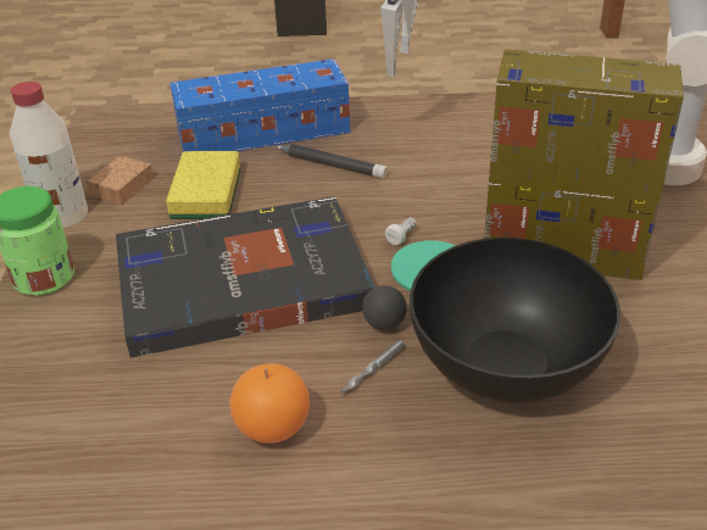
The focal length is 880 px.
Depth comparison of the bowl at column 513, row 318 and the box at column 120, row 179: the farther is the box.
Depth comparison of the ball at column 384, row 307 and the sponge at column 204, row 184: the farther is the sponge.
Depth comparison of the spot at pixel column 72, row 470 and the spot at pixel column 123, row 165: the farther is the spot at pixel column 123, row 165.
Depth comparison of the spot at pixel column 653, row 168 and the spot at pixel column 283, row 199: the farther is the spot at pixel column 283, row 199.
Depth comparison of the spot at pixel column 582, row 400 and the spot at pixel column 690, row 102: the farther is the spot at pixel column 690, row 102.
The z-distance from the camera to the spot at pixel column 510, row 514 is 688 millimeters.
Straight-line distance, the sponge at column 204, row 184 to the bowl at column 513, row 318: 390 millimeters.
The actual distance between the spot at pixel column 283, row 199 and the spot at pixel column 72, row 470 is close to 410 millimeters.
